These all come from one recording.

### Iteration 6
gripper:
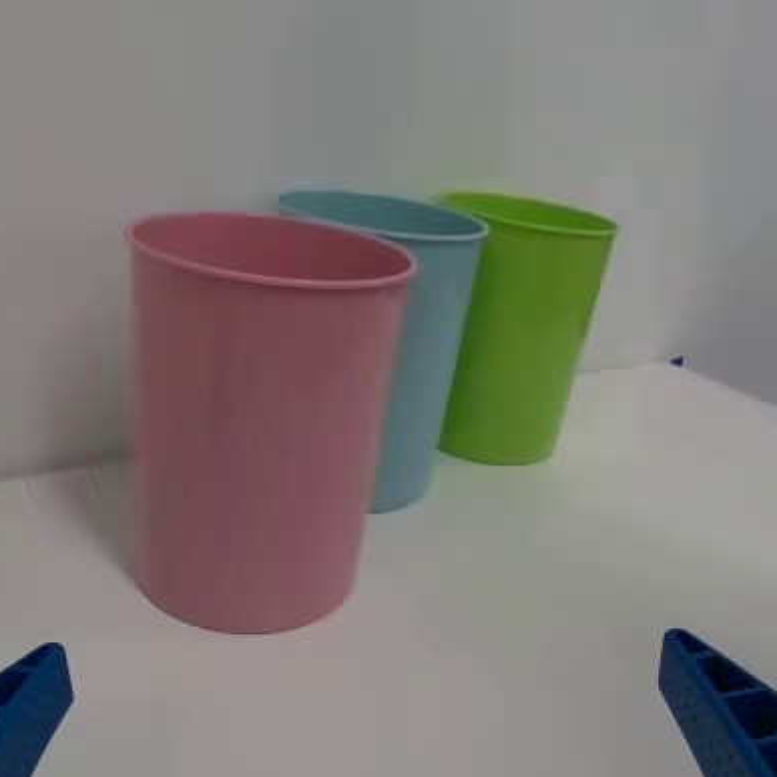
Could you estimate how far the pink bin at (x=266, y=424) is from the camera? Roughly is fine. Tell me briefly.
Depth: 16 inches.

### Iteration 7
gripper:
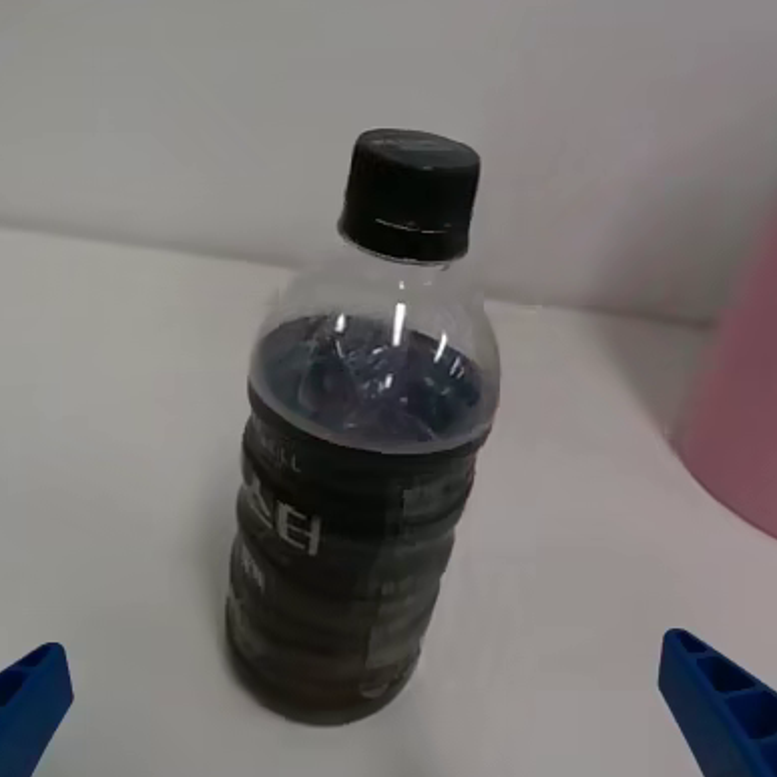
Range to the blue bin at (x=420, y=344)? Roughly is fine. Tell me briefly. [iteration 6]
It's about 23 inches away.
